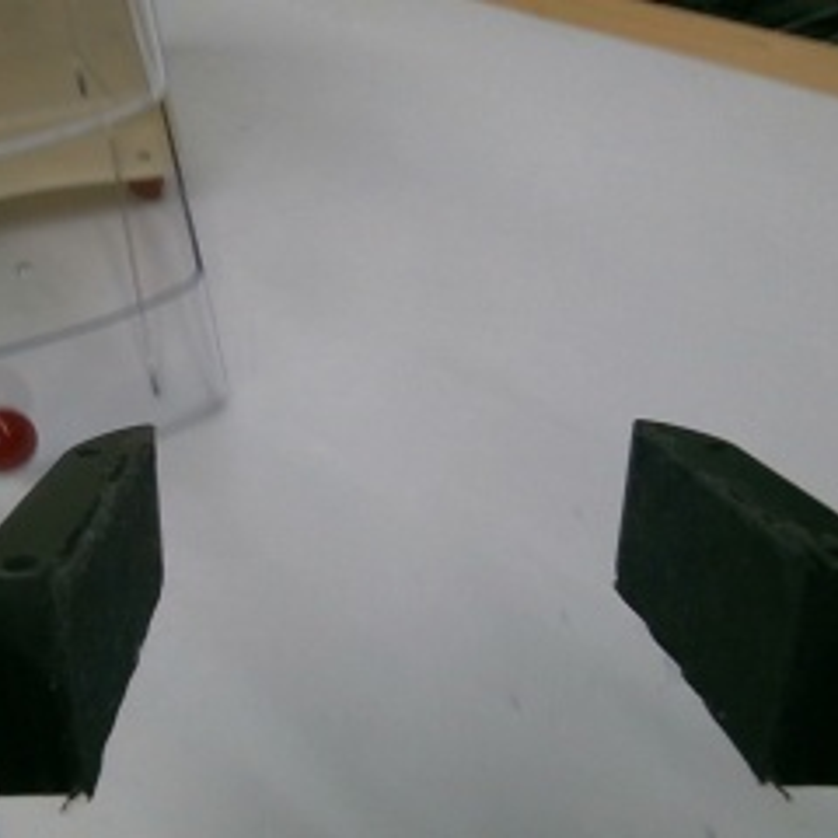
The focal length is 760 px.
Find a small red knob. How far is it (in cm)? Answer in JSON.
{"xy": [1, 434], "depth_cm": 18.7}
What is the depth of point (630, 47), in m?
0.38
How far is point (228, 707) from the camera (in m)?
0.18
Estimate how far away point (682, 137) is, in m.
0.33
